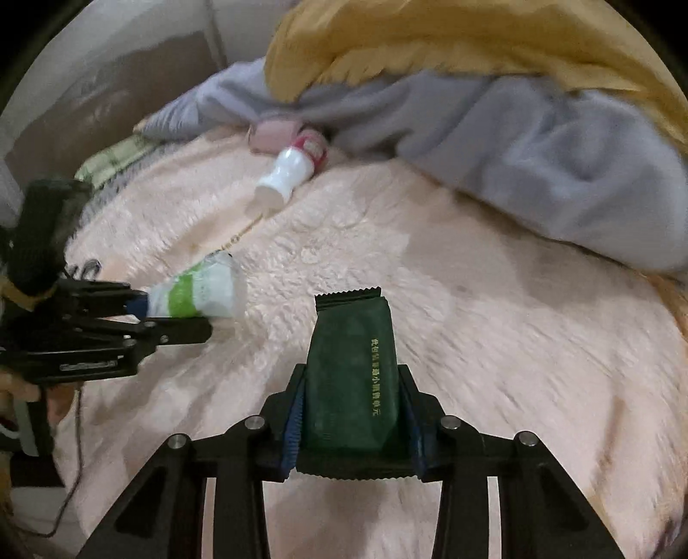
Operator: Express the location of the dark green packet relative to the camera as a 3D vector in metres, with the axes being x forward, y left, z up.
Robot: (0.098, -0.002, -0.027)
